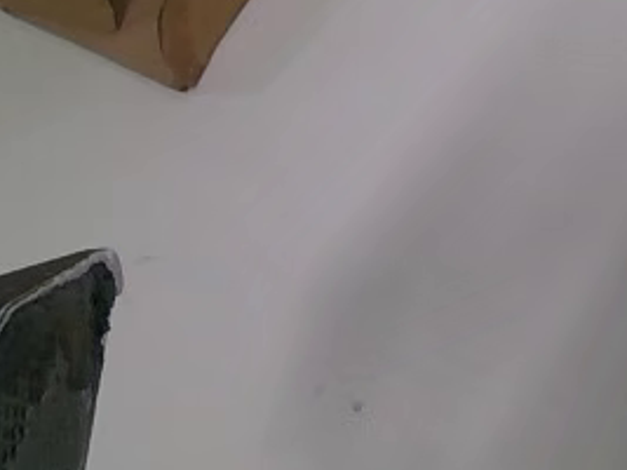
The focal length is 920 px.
Farther one, the point at (360, 271) or the point at (571, 388)?

The point at (360, 271) is further away.

Which of these two is further from the camera: the point at (557, 410), the point at (599, 55)?

I think the point at (599, 55).

What's the depth of the point at (623, 15) in this frame?

About 18 centimeters from the camera.

Nearer to camera: the point at (543, 142), or the point at (581, 414)?

The point at (581, 414) is nearer the lens.

Can you estimate how far the point at (543, 142) is from the point at (581, 414)?

roughly 5 centimeters

How far from the point at (623, 15) is the point at (557, 410)?

Estimated: 8 centimeters.

